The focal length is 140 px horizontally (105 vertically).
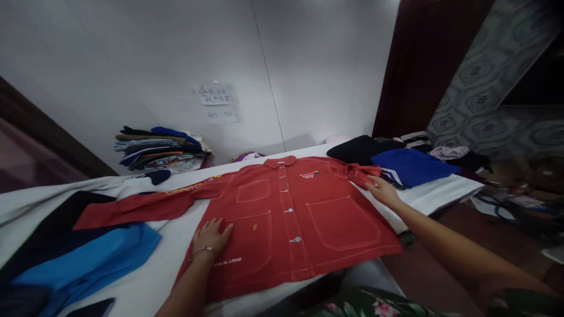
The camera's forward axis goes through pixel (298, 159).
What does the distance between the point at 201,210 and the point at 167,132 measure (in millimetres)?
1061

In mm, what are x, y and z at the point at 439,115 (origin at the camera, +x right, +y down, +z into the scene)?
(1738, -719, 1689)

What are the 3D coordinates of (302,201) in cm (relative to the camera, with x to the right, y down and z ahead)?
(1.4, 21.8, 53.0)

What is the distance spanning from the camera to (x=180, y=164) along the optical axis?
1045 millimetres

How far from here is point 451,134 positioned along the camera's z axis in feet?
5.648

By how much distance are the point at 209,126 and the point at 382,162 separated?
147.5cm

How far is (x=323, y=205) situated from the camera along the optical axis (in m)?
0.501

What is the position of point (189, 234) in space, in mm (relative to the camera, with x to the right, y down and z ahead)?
(-363, 331, 451)

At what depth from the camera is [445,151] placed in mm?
1710

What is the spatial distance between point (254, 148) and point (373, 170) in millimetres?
1334

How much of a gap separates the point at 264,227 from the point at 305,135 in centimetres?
148.9

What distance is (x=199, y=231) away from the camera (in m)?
0.430

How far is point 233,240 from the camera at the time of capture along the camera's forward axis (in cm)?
40.2

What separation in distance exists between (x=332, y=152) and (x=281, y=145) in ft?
3.057

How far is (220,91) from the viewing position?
3.814 feet

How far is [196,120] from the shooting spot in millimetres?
1225

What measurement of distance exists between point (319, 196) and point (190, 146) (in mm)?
1127

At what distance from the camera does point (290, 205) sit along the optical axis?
51.5 cm
